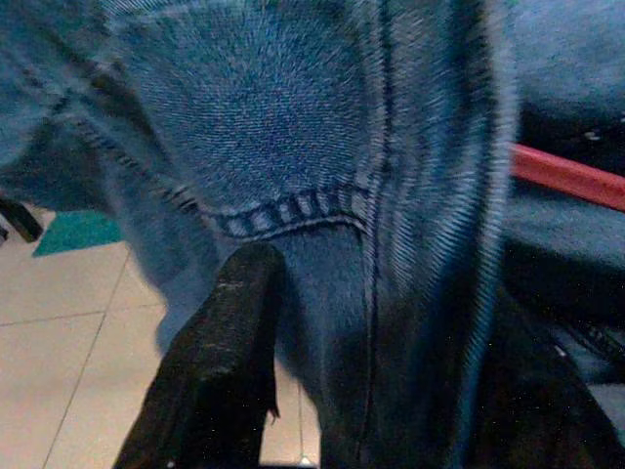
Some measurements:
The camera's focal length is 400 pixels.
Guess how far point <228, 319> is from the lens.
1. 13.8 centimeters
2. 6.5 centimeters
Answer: 2. 6.5 centimeters
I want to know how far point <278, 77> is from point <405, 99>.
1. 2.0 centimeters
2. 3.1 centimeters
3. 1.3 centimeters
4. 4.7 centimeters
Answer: 2. 3.1 centimeters
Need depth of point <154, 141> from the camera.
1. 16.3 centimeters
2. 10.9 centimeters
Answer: 2. 10.9 centimeters
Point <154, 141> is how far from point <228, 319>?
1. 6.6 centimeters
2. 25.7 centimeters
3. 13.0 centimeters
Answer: 1. 6.6 centimeters
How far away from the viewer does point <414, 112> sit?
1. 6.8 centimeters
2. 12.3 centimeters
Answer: 1. 6.8 centimeters
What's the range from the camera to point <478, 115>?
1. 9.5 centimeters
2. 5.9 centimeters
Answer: 2. 5.9 centimeters
